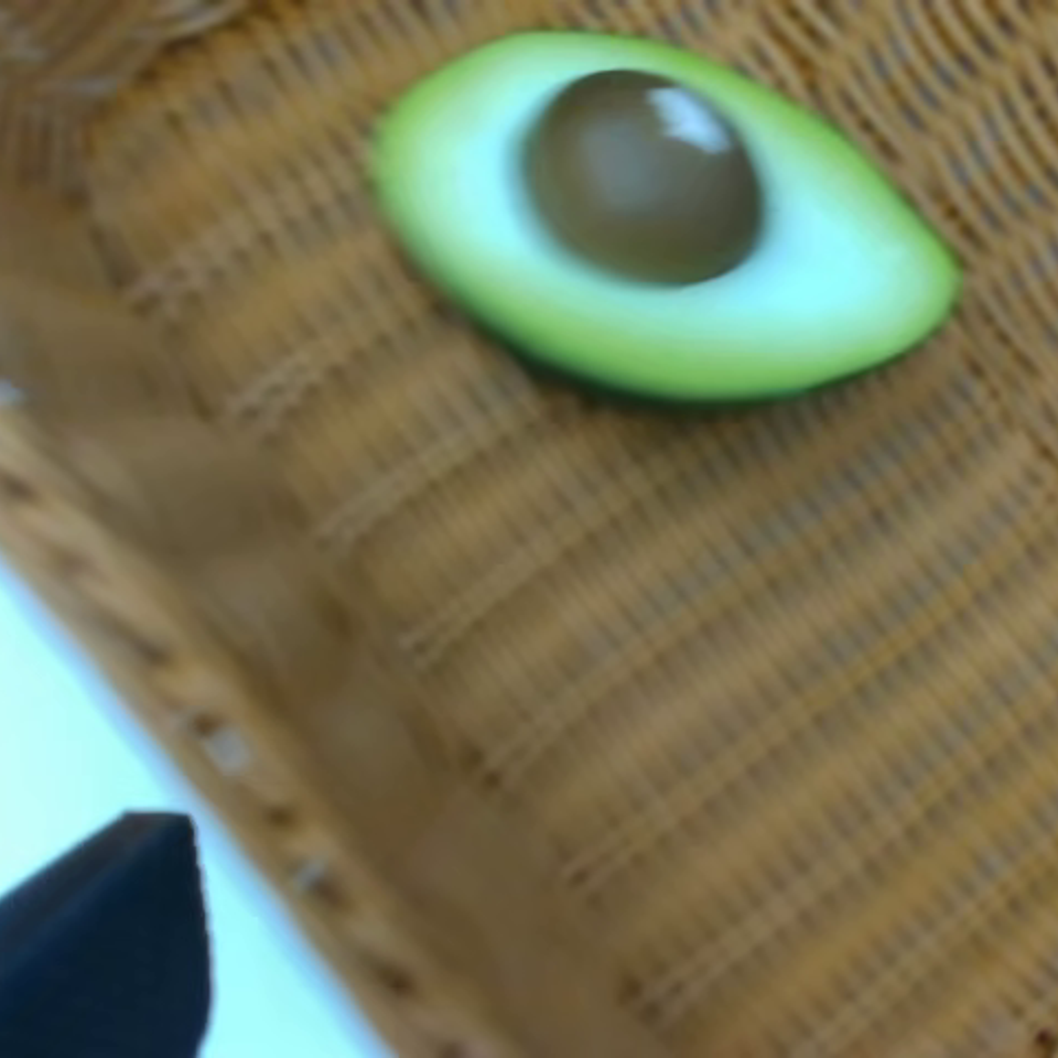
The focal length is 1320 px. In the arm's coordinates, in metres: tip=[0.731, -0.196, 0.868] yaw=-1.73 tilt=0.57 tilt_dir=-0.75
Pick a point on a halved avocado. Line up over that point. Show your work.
Halved avocado: at (662, 210)
Where the gripper would land: (487, 767)
Error right in the image ~ 0.017 m
Error up in the image ~ 0.084 m
Image right, in the arm's axes = (cos(yaw), sin(yaw)) = (cos(-1.73), sin(-1.73)) = (-0.159, -0.987)
Image up, in the arm's axes = (-sin(yaw), cos(yaw)) = (0.987, -0.159)
Move = error right * image right + error up * image up = 0.017 * (-0.159, -0.987) + 0.084 * (0.987, -0.159) = (0.080, -0.030) m
New position = tip + move = (0.731, -0.196) + (0.080, -0.030) = (0.811, -0.226) m
Length of the move = sqrt(0.080**2 + (-0.030)**2) = 0.085 m
Lined up before the move (within 0.02 m)? 0.085 >= 0.02, so no
